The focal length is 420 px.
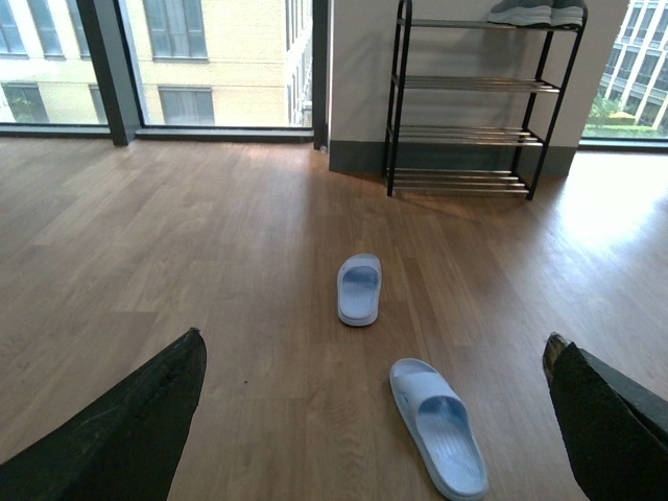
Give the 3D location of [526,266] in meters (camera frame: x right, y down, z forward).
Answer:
(0.475, 0.028, 1.024)

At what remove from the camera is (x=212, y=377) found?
0.732 metres

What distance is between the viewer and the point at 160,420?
79 millimetres

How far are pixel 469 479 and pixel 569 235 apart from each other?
838 mm

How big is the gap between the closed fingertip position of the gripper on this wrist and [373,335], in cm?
73.3

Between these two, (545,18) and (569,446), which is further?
(545,18)

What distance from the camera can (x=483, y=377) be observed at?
739 millimetres

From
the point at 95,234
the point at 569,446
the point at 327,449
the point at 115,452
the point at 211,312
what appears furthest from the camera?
the point at 95,234

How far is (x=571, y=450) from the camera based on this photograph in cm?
9.0

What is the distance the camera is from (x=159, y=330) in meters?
0.826

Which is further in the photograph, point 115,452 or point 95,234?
point 95,234

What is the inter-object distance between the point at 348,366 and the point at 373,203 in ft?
2.280

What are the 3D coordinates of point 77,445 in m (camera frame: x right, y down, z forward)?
(-0.039, 0.029, 0.063)

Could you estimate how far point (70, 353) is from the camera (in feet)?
2.524

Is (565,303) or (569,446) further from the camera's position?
(565,303)

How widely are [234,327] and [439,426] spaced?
0.430 m

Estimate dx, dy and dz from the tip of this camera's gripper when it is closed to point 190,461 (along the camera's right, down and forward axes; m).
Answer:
(-0.219, 0.282, 0.506)

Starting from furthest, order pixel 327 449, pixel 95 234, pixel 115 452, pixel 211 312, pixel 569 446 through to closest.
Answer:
pixel 95 234 → pixel 211 312 → pixel 327 449 → pixel 569 446 → pixel 115 452

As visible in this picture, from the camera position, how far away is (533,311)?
883mm

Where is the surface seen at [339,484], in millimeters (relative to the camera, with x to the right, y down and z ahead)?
(8, 322, 582)

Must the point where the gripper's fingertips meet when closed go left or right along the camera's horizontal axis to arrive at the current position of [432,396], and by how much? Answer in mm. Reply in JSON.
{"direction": "right", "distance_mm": 144}

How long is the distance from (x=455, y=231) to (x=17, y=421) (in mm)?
1045

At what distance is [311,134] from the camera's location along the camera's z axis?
1.852 meters

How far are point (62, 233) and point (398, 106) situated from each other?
1.073 m

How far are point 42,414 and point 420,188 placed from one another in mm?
1194

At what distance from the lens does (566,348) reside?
0.300ft

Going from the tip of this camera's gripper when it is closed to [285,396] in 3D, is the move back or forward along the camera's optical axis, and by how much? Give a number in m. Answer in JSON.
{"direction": "forward", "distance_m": 0.601}
